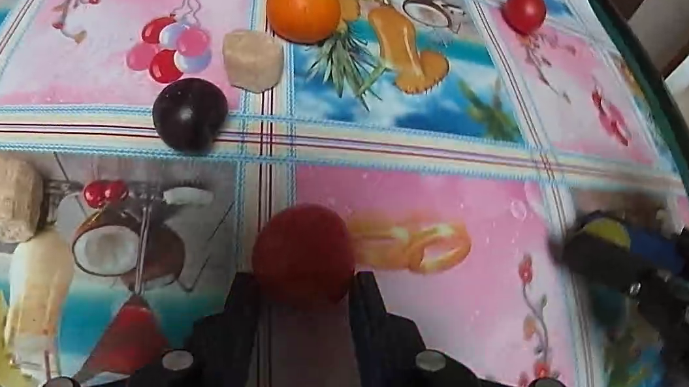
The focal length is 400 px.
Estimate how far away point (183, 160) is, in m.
0.143
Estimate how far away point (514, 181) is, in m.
0.169
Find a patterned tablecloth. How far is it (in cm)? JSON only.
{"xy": [438, 201], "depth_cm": 15.5}
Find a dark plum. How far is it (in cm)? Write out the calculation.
Position in the image: (187, 121)
Edges: (169, 148), (208, 81)
Apparent span = sqrt((208 - 169)^2 + (148 - 81)^2) = 78 px
Actual span: about 2.7 cm
Distance = focal length * actual span / apparent span = 400 * 2.7 / 78 = 13.8 cm
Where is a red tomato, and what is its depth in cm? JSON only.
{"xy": [523, 11], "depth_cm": 22.2}
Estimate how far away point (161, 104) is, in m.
0.131
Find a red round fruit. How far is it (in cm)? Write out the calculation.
Position in the image: (304, 253)
Edges: (253, 273), (353, 243)
Apparent span = sqrt((353 - 253)^2 + (273 - 243)^2) = 104 px
Actual span: about 3.0 cm
Distance = focal length * actual span / apparent span = 400 * 3.0 / 104 = 11.5 cm
